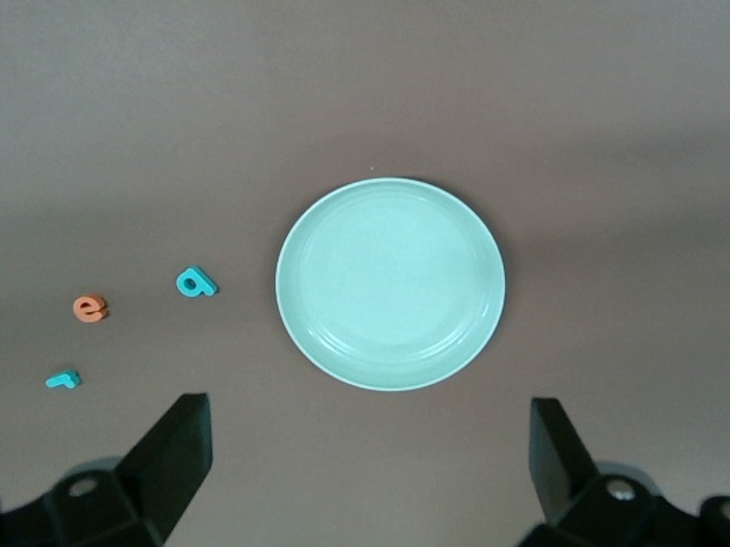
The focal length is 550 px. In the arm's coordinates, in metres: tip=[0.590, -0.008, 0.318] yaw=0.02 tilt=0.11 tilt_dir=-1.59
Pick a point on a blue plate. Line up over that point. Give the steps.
Blue plate: at (390, 272)
Going straight down, the gripper lands at: (396, 199)
Gap right in the picture ~ -0.007 m
Gap up in the picture ~ -0.067 m
Picture right, in the arm's axes = (cos(yaw), sin(yaw)) = (cos(0.02), sin(0.02)) = (1.000, 0.020)
Picture up, in the arm's axes = (-sin(yaw), cos(yaw)) = (-0.020, 1.000)
Move = gap right * picture right + gap up * picture up = -0.007 * (1.000, 0.020) + (-0.067) * (-0.020, 1.000) = (-0.006, -0.067) m
Goal = tip + move = (0.590, -0.008) + (-0.006, -0.067) = (0.584, -0.075) m
Distance to move = sqrt((-0.006)**2 + (-0.067)**2) = 0.067 m
Already lined up (within 0.02 m)? 0.067 >= 0.02, so no
